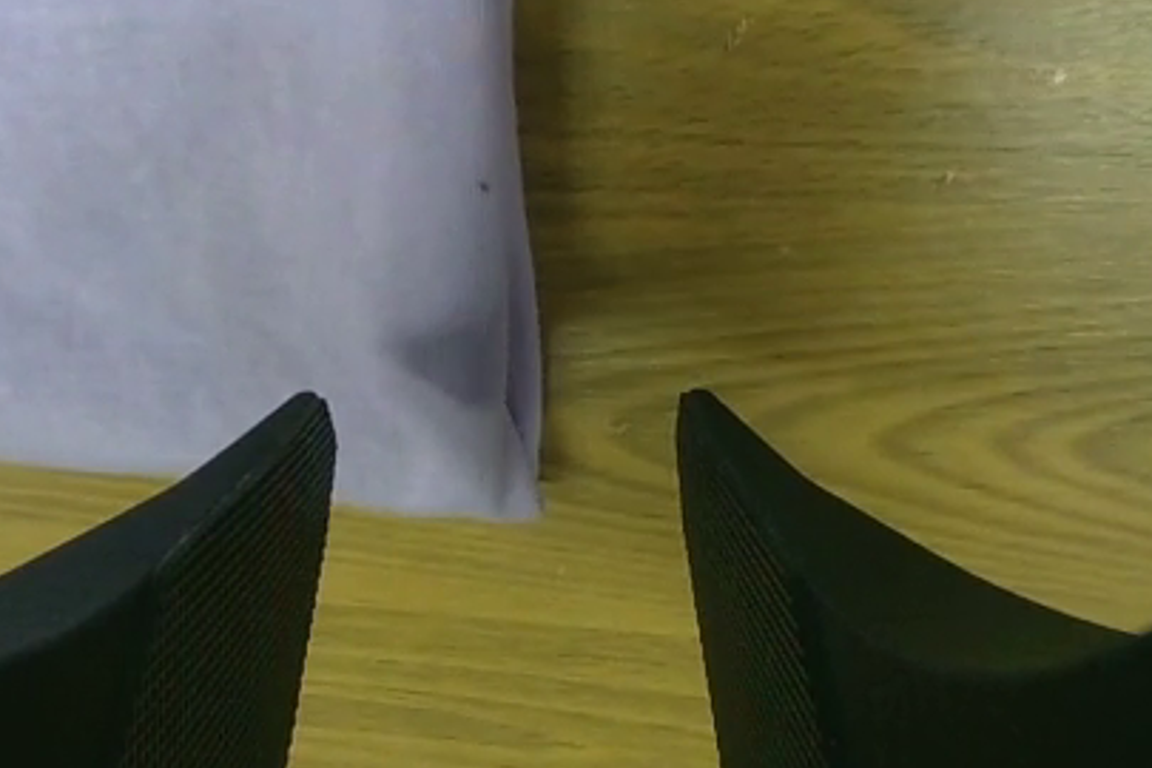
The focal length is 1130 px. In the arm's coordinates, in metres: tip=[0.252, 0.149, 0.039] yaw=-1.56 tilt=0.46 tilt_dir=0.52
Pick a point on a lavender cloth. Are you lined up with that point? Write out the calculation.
Lavender cloth: pixel (69, 118)
Spot straight below the gripper: (540, 340)
Error right in the image ≈ -0.066 m
Error up in the image ≈ 0.034 m
Image right, in the arm's axes = (cos(yaw), sin(yaw)) = (cos(-1.56), sin(-1.56)) = (0.011, -1.000)
Image up, in the arm's axes = (-sin(yaw), cos(yaw)) = (1.000, 0.011)
Move = error right * image right + error up * image up = -0.066 * (0.011, -1.000) + 0.034 * (1.000, 0.011) = (0.033, 0.066) m
Goal = tip + move = (0.252, 0.149) + (0.033, 0.066) = (0.285, 0.215) m
Length of the move = sqrt(0.033^2 + 0.066^2) = 0.074 m
Lined up (within 0.02 m)? 0.074 >= 0.02, so no
